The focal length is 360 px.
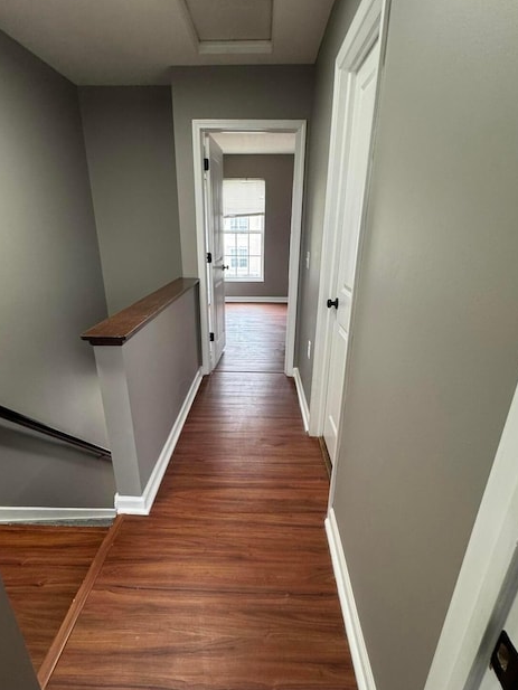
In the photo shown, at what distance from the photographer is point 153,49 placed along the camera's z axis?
8.93 feet

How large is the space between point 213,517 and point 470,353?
1.53m

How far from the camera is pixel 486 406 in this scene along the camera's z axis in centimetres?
57

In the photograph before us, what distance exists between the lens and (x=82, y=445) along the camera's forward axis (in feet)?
9.20

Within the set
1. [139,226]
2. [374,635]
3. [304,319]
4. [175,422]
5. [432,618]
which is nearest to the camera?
[432,618]

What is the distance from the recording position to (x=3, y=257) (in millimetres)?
2415

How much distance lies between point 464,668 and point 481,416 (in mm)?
347

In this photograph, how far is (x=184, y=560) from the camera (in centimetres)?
148

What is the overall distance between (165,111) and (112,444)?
3097 millimetres

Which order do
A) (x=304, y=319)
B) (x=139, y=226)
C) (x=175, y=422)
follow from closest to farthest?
(x=175, y=422), (x=304, y=319), (x=139, y=226)

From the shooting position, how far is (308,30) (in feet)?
8.06

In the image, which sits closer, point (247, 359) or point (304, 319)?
point (304, 319)

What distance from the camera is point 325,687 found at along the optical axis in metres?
1.04

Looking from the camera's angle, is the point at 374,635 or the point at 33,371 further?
the point at 33,371

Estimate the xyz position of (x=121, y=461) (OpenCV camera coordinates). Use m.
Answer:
(-0.67, 0.58, 1.68)

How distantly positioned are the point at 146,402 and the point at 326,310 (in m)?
1.16

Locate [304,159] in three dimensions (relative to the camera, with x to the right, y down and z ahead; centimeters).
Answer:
(35, -139, 302)

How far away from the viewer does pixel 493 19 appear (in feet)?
2.08

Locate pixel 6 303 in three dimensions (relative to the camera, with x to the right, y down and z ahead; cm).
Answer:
(-168, -25, 241)

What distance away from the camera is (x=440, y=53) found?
829 mm

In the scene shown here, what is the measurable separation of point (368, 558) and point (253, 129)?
3.04m

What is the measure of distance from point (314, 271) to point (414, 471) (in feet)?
6.25

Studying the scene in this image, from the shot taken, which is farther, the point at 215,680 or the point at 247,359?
the point at 247,359
